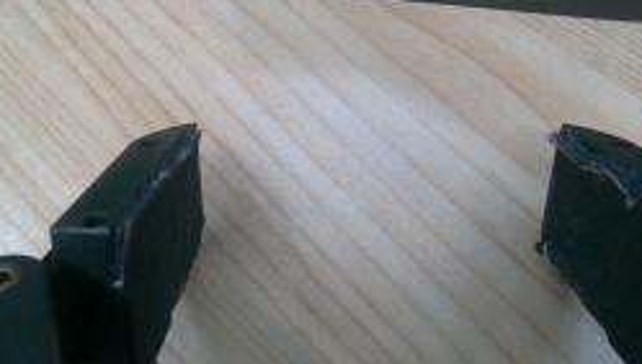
| sensor-to-spot at (589, 153) distance | 7.8 cm |
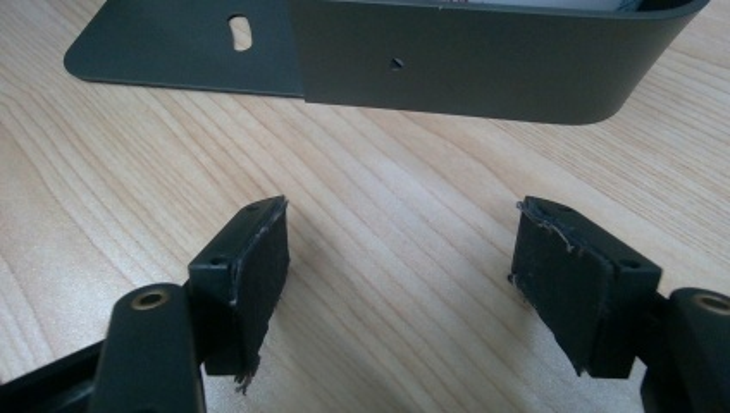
| sensor-to-spot at (329, 188) distance | 12.0 cm |
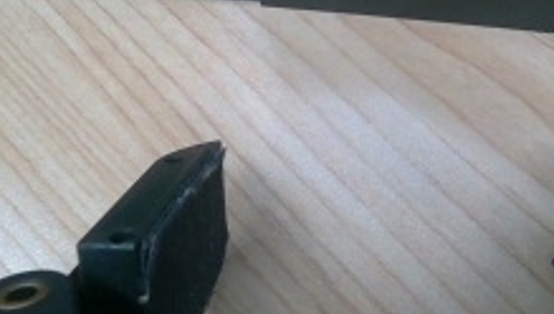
| sensor-to-spot at (170, 229) distance | 6.7 cm |
